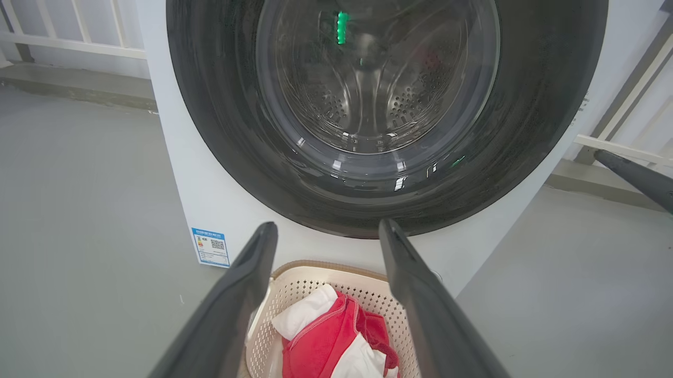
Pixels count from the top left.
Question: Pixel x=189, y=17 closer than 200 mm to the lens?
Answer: no

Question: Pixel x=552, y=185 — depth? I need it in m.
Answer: That's 1.145 m.

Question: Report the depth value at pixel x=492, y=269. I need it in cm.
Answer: It's roughly 72.1 cm from the lens.

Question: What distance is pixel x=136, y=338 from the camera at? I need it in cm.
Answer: I'd estimate 43.9 cm.

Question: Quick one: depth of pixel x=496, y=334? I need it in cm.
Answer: Close to 57.7 cm.

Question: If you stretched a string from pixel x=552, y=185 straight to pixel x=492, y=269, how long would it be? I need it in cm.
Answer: Looks like 74.7 cm.

